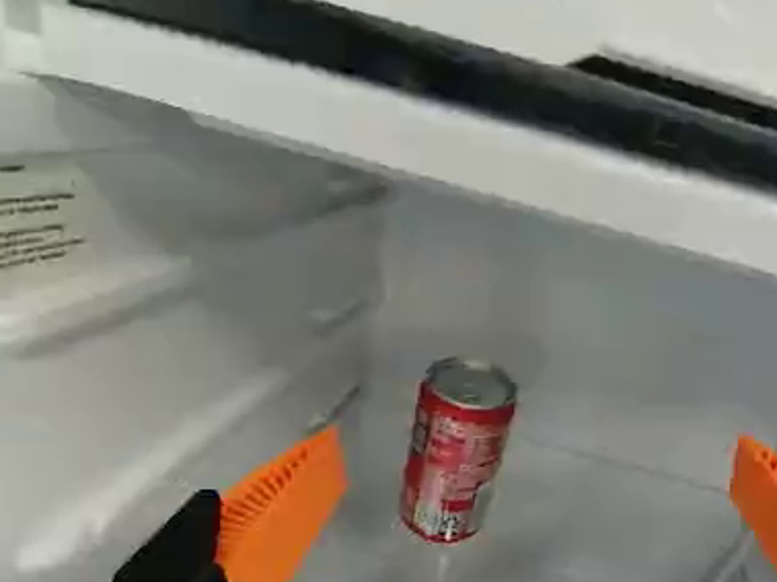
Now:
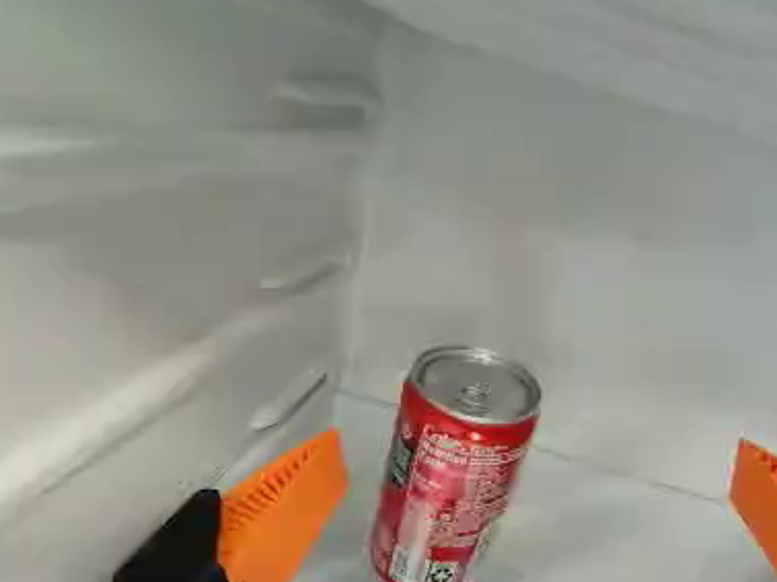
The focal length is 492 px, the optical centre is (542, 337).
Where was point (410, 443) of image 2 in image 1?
[425, 425]
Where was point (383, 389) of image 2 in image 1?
[405, 391]
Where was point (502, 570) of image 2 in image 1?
[507, 547]
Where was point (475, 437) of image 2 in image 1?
[471, 418]
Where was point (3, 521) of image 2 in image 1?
[173, 474]
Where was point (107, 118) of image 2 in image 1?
[237, 225]
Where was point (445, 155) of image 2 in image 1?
[447, 211]
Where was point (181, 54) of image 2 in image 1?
[274, 178]
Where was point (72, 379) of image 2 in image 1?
[211, 385]
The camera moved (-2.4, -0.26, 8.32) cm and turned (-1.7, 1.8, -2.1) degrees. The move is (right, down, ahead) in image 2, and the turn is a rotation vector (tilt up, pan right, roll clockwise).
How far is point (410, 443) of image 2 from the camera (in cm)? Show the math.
In image 1: (425, 425)
Lens distortion: small
With the camera's turn undone = (425, 425) rotated by (1.7, -1.8, 2.1) degrees = (406, 406)
Shift in y = 406 - 443 = -37 px
Pixels from centre = 406 - 337 = 69 px
Depth = (focal length · move down - pixels from centre · move ahead) / shift = (492 · (-0.26) - 69 · 8.32) / (-37) = (-127.92 - 574.08) / (-37) = -702 / (-37) = 19.0 cm
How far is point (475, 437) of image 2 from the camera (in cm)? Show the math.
In image 1: (471, 418)
Lens distortion: small
With the camera's turn undone = (471, 418) rotated by (1.7, -1.8, 2.1) degrees = (453, 401)
Shift in y = 401 - 437 = -36 px
Pixels from centre = 401 - 337 = 64 px
Depth = (focal length · move down - pixels from centre · move ahead) / shift = (492 · (-0.26) - 64 · 8.32) / (-36) = (-127.92 - 532.48) / (-36) = -660.4 / (-36) = 18.3 cm
